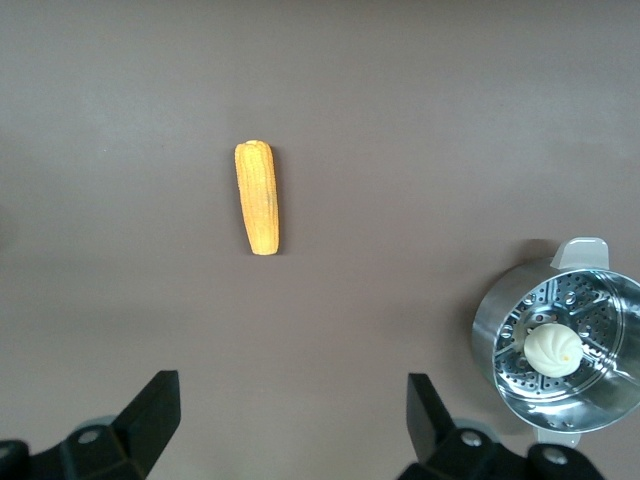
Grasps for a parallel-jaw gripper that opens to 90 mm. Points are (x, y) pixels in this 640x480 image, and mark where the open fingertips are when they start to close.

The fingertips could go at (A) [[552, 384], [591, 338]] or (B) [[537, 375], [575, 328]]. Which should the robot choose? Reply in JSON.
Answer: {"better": "B", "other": "slips"}

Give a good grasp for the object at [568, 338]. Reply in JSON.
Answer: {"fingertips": [[530, 370], [571, 324]]}

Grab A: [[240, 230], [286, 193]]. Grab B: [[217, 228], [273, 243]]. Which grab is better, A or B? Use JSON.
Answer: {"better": "A", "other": "finger_hits_object"}

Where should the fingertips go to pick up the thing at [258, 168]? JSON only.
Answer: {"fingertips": [[236, 201], [285, 195]]}

